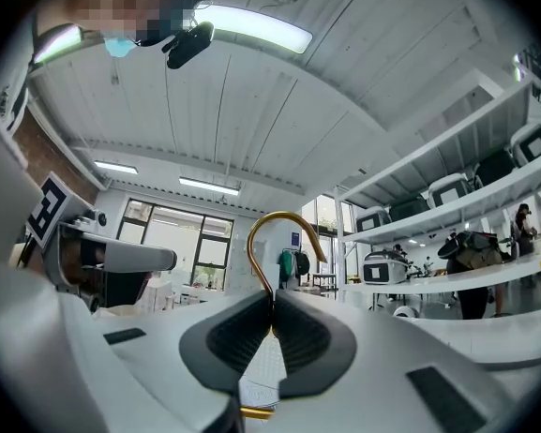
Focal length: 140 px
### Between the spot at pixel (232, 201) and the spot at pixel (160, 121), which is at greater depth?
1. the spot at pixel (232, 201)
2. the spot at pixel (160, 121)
1.

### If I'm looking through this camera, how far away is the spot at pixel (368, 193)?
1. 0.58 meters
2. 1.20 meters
2.

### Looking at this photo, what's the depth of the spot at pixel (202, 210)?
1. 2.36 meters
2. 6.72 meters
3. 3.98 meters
3.

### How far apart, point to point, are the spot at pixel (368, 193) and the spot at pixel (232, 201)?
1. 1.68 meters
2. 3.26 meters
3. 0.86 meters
2.

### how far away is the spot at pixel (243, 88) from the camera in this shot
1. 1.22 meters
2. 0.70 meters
1.

